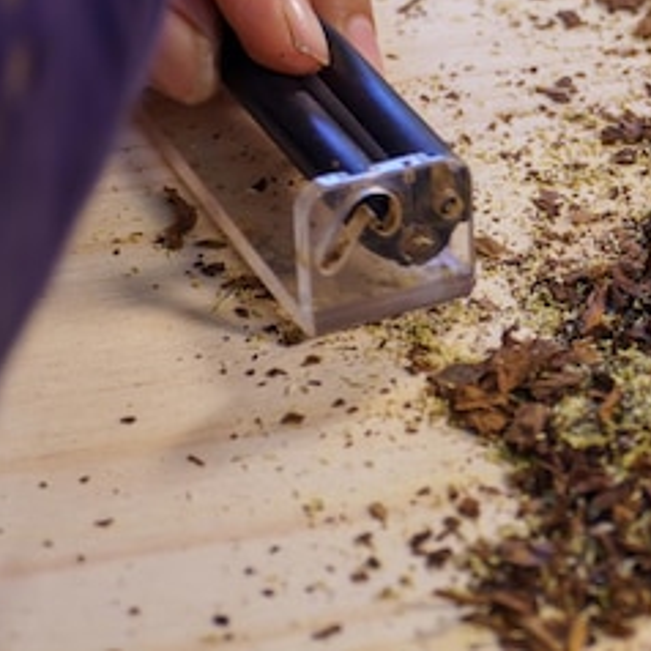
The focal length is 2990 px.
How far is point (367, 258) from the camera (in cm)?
46.9
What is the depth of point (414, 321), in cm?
47.0
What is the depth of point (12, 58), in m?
0.31
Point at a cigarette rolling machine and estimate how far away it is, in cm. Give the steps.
Position in the image: (326, 187)
Endpoints: (154, 99), (471, 288)
Apparent size = sqrt((471 - 154)^2 + (288 - 99)^2) = 369 px
Real size ≈ 5.8 cm
Distance from the camera = focal length * real size / apparent size = 2990 * 5.8 / 369 = 47.0 cm
